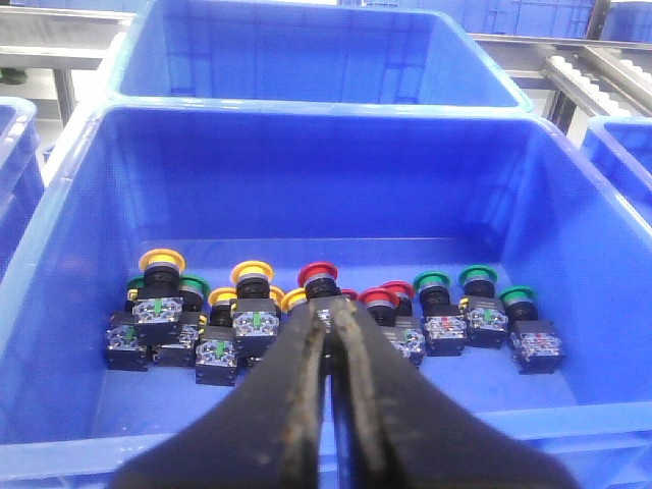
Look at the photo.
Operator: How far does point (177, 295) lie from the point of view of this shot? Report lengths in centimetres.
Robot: 41.6 cm
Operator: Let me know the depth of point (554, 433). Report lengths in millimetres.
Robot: 244 mm
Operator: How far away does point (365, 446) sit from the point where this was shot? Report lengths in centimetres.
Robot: 7.5 cm
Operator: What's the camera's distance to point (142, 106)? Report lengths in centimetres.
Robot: 44.2 cm
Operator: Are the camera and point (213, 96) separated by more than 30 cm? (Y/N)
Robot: Y
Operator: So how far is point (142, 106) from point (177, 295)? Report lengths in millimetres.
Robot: 170 mm
